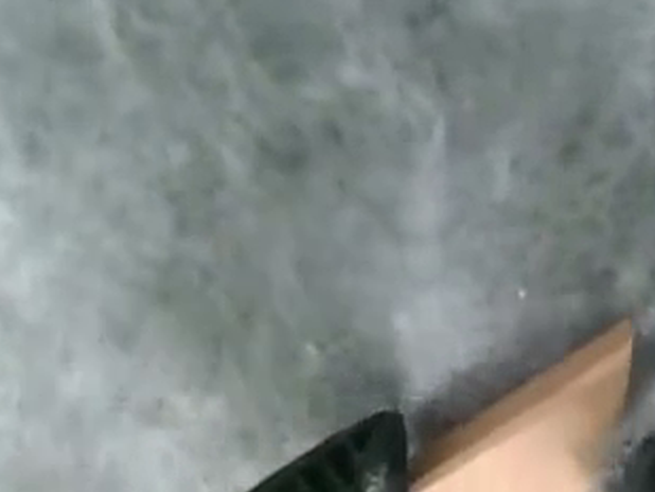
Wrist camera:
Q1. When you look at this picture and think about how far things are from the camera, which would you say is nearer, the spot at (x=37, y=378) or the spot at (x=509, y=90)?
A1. The spot at (x=509, y=90)

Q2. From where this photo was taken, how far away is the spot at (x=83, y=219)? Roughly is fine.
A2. ~12 cm

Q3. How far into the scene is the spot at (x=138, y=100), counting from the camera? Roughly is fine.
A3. ~11 cm

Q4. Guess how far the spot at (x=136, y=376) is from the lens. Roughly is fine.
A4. ~13 cm

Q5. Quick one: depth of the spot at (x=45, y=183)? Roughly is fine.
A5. ~12 cm

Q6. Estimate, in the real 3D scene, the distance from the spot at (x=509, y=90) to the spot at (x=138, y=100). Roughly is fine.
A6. ~4 cm

